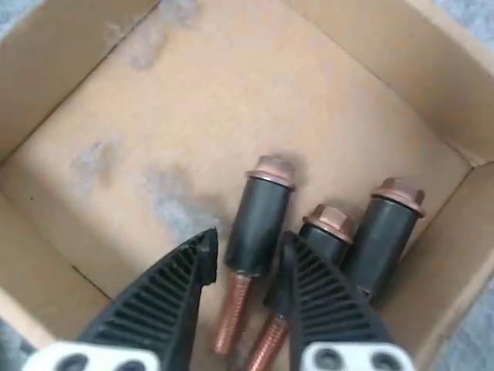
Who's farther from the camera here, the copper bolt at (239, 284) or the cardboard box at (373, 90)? The cardboard box.
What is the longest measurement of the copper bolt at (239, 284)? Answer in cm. Roughly 3 cm.
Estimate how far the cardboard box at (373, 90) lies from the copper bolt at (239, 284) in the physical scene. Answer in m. Roughly 0.11 m.
